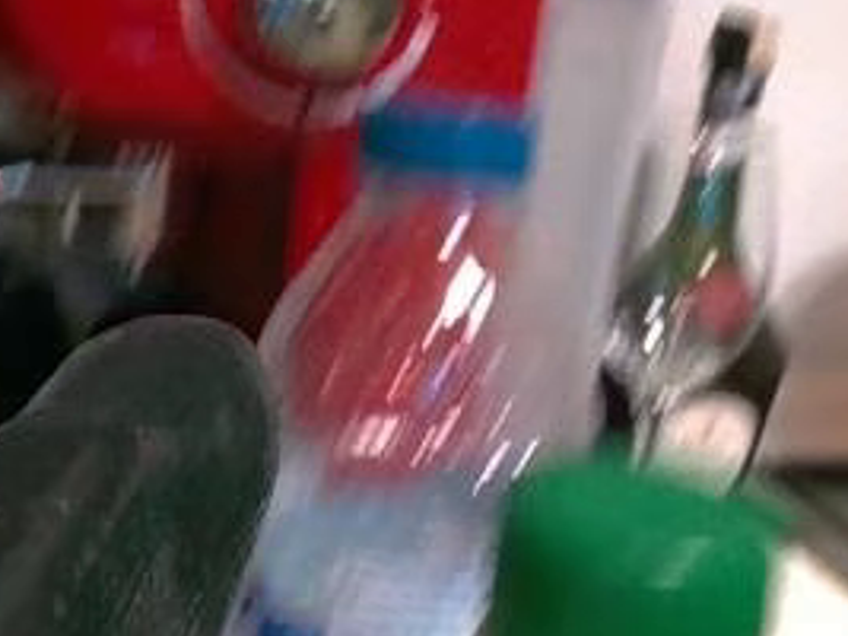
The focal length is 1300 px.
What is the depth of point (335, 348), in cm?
21.6
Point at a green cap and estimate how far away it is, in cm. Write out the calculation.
Location: (630, 599)
Edge pixels: (497, 578), (764, 618)
Apparent span = sqrt((764 - 497)**2 + (618 - 578)**2) = 270 px
Real span ~ 3.1 cm
Depth = focal length * real span / apparent span = 1300 * 3.1 / 270 = 14.9 cm
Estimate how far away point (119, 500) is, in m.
0.07
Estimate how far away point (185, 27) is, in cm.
36.8
